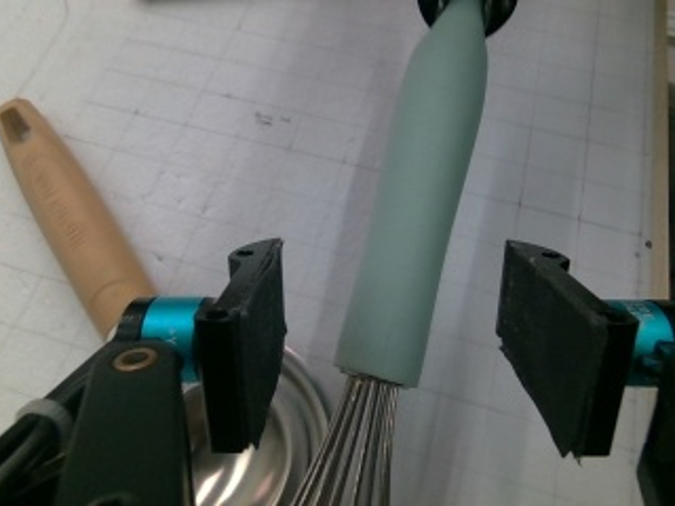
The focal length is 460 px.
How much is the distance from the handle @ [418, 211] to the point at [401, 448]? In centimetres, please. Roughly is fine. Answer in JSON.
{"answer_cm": 8}
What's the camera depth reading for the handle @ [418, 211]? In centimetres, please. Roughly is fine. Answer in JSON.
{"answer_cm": 11}
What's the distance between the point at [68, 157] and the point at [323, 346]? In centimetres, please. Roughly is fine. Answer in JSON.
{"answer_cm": 12}
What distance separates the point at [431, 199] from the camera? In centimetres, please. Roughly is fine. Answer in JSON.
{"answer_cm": 11}
